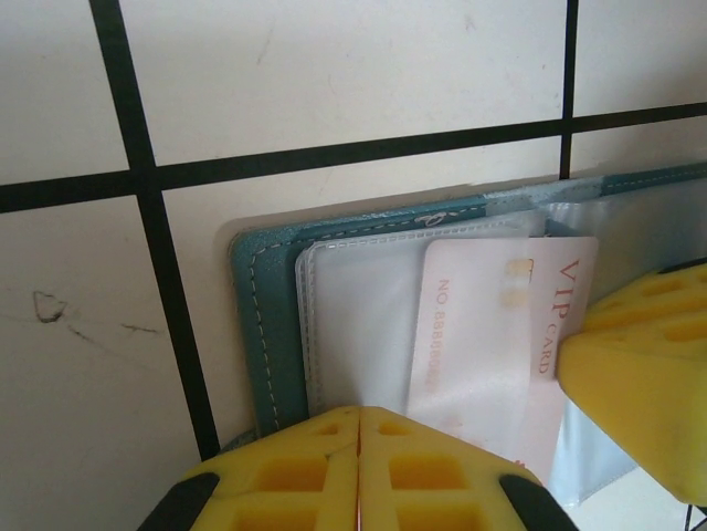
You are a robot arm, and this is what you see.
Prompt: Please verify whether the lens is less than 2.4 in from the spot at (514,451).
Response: no

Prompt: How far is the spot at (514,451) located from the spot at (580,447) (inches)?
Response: about 1.4 in

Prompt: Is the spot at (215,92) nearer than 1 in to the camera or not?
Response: no

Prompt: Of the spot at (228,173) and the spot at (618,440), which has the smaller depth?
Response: the spot at (228,173)

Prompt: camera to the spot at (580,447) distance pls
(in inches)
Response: about 5.4 in

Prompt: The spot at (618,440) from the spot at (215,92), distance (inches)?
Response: about 4.4 in

